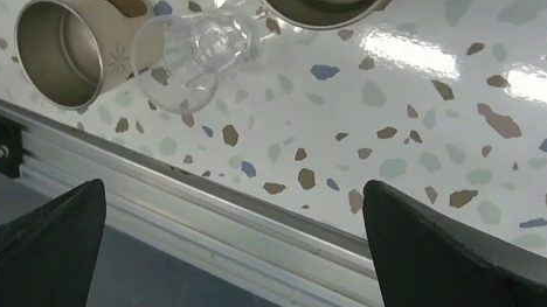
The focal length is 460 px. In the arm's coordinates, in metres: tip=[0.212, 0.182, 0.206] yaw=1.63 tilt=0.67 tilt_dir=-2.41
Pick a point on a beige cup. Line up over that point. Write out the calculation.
Beige cup: at (73, 41)
Where the gripper would land: (361, 70)
Error right in the picture ≈ -0.215 m
Error up in the picture ≈ 0.010 m
Picture right, in the arm's axes = (cos(yaw), sin(yaw)) = (cos(1.63), sin(1.63)) = (-0.059, 0.998)
Picture up, in the arm's axes = (-sin(yaw), cos(yaw)) = (-0.998, -0.059)
Move = error right · picture right + error up · picture up = -0.215 · (-0.059, 0.998) + 0.010 · (-0.998, -0.059) = (0.003, -0.215) m
Goal = tip + move = (0.212, 0.182) + (0.003, -0.215) = (0.215, -0.033) m
Distance to move = √(0.003² + (-0.215)²) = 0.215 m
Lined up before moving (within 0.02 m)? 0.215 ≥ 0.02, so no
